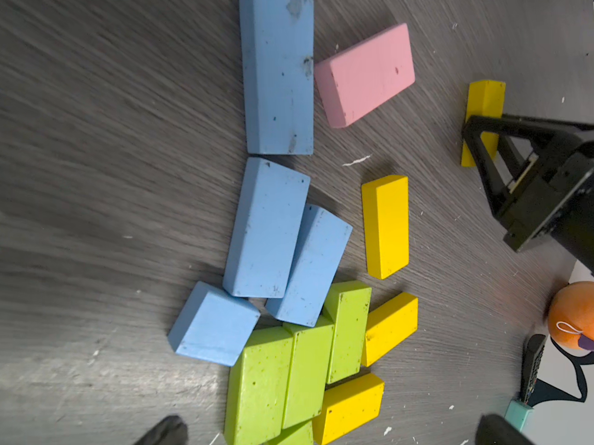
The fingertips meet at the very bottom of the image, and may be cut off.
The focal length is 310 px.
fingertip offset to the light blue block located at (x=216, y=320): Left: 50 millimetres, then up: 3 millimetres, then forward: 51 millimetres.
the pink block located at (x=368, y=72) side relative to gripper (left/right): Right.
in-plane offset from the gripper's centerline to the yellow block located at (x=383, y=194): Right: 36 millimetres, then up: 37 millimetres.
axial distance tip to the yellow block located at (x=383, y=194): 128 millimetres.
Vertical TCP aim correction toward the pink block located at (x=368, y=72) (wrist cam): Up.
